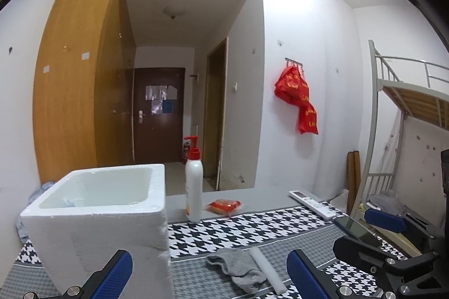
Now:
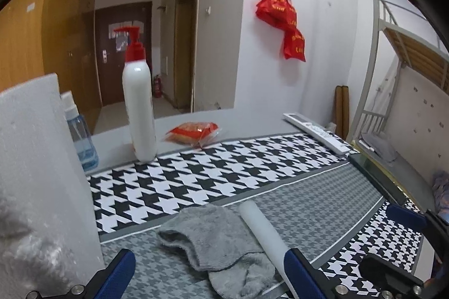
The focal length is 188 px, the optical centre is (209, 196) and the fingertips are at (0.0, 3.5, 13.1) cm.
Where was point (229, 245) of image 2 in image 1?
[243, 266]
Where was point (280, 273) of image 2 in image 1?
[270, 281]
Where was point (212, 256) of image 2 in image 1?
[234, 269]
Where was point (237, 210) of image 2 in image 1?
[248, 252]
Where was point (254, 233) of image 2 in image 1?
[257, 262]
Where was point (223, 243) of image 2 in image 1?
[240, 265]
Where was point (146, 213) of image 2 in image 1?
[197, 250]
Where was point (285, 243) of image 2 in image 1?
[274, 269]
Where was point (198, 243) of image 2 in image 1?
[228, 262]
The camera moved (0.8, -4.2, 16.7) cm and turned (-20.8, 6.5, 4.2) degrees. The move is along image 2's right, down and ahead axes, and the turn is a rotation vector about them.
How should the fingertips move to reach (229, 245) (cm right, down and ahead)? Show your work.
Same point in image 1: (243, 266)
Lens distortion: too large to triangulate
Estimated depth ≈ 16.0 cm
Right of the camera ≈ 1.8 cm
Down from the camera ≈ 4.4 cm
Offset = (right, down, depth) - fingertips = (1.8, 4.4, 16.0) - (0.0, 3.5, 13.1) = (1.8, 0.9, 2.9) cm
Between the fingers? no
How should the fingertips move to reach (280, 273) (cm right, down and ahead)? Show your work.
Same point in image 1: (270, 281)
Lens distortion: too large to triangulate
Estimated depth ≈ 14.3 cm
Right of the camera ≈ 6.1 cm
Down from the camera ≈ 6.6 cm
Offset = (right, down, depth) - fingertips = (6.1, 6.6, 14.3) - (0.0, 3.5, 13.1) = (6.1, 3.1, 1.2) cm
Between the fingers? no
